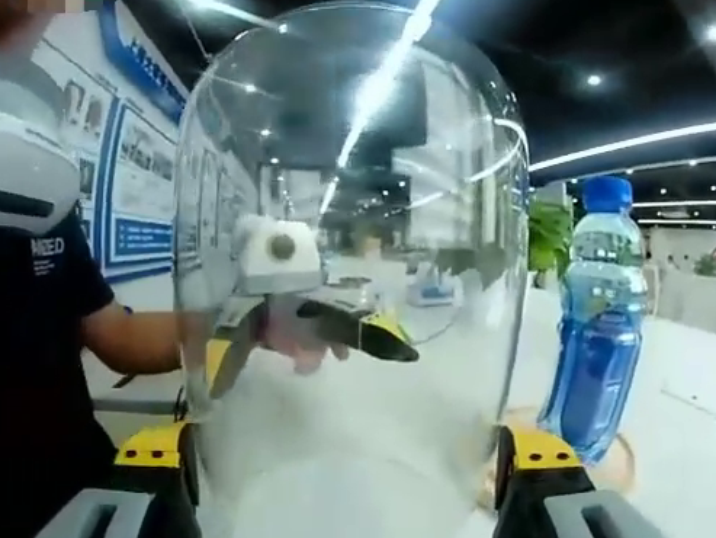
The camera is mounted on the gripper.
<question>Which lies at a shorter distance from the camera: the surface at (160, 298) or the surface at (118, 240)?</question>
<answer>surface at (118, 240)</answer>
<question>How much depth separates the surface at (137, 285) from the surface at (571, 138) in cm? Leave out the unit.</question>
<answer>131</answer>
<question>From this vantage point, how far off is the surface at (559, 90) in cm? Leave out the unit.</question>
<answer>238</answer>
